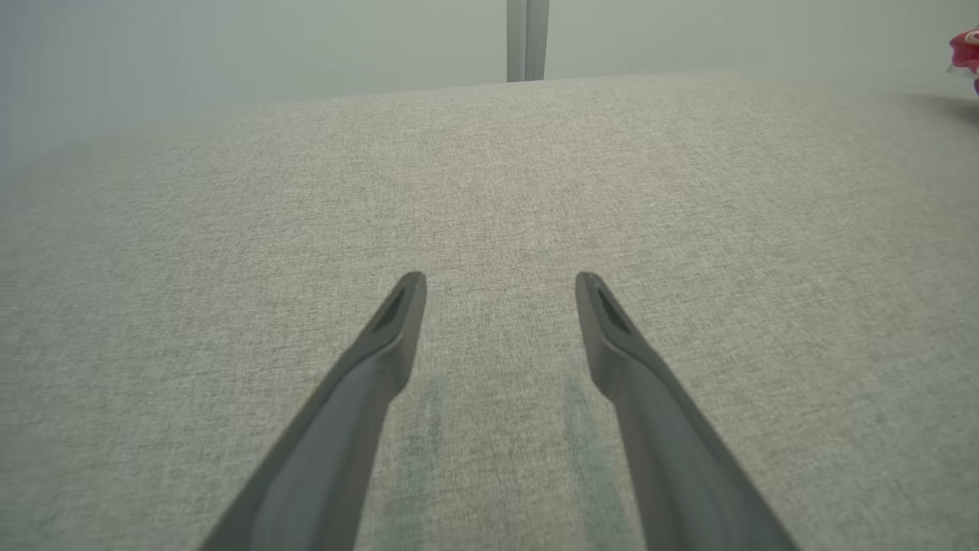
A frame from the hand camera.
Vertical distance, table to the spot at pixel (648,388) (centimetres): 5.8
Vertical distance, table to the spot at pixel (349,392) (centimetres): 6.1
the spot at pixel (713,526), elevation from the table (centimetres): 6.3
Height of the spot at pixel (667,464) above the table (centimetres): 6.0
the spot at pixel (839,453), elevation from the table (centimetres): 0.0
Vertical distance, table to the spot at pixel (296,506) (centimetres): 6.4
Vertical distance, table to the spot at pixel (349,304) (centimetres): 0.0
